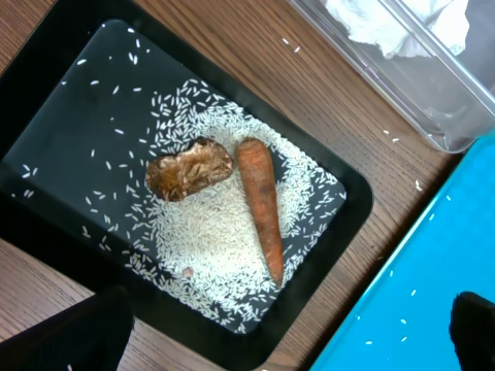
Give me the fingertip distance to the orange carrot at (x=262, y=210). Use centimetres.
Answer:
17.4
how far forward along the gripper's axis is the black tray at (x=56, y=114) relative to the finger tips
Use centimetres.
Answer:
18.8
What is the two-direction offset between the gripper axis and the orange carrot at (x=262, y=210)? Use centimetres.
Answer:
left by 2.4 / down by 6.3
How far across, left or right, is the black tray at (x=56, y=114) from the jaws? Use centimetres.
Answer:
left by 18.6
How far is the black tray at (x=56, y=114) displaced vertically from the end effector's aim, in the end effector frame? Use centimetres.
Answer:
up by 0.8
